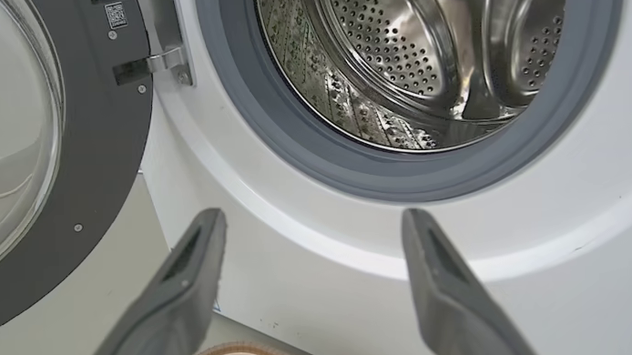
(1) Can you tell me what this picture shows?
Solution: A two-fingered gripper is in front of a white front-loading washing machine with its round door open and its metal drum visible.
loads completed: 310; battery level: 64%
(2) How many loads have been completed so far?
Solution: 310 loads have been completed so far.
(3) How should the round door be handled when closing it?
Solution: Swing it gently on its hinge and press it shut without forcing it.
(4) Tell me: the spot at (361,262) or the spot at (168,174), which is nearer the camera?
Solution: The spot at (361,262) is closer to the camera.
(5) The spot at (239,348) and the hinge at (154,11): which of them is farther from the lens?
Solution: The spot at (239,348) lies farther out.
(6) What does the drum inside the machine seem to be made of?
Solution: Shiny perforated metal
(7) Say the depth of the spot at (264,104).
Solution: Roughly 47.2 cm from the viewpoint.
